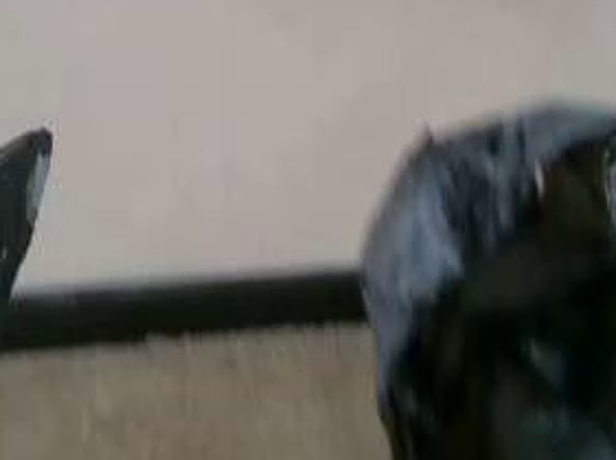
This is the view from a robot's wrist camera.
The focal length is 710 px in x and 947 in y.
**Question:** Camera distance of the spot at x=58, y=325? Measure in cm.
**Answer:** Depth: 65.2cm.

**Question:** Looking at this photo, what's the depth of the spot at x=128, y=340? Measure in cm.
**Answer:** Looks like 66.6cm.

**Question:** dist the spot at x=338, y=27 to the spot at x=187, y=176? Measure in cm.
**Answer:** approx 16.3cm

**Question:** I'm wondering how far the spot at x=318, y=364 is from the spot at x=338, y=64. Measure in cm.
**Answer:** I'd say 21.0cm.

